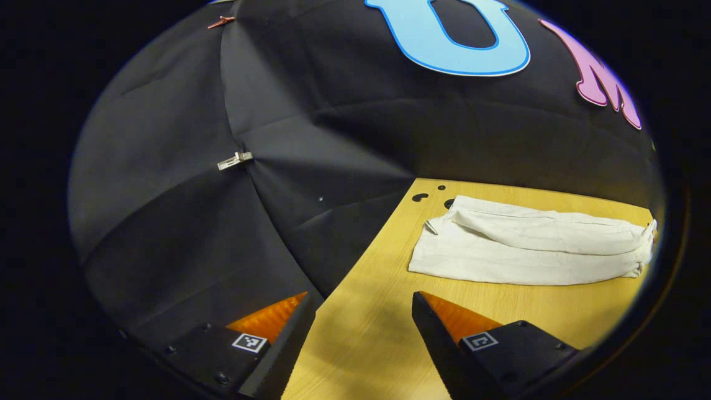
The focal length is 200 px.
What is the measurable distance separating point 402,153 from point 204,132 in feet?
1.95

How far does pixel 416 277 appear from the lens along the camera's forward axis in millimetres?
293

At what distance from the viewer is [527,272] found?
0.21 m

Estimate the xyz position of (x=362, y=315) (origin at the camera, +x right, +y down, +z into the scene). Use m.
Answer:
(0.008, 0.194, 0.249)

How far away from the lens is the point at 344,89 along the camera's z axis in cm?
44.4

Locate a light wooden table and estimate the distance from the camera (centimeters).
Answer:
(364, 328), 22.7 centimeters

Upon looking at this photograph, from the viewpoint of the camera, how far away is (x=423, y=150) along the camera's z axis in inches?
20.20

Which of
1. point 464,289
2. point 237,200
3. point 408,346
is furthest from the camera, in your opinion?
point 237,200

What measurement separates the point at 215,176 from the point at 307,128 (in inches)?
12.61

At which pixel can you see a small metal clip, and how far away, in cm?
(234, 161), 49.3 cm

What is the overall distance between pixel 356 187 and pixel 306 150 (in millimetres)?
207

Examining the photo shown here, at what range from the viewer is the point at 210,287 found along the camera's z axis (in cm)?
47.2

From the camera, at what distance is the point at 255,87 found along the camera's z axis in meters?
0.46

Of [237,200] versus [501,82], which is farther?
[237,200]

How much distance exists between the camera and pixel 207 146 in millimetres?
443

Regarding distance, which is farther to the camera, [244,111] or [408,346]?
[244,111]

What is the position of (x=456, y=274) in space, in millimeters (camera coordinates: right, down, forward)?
(162, 136, 271)

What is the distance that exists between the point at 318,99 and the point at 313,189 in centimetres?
31.3

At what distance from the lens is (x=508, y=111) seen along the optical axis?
0.30m
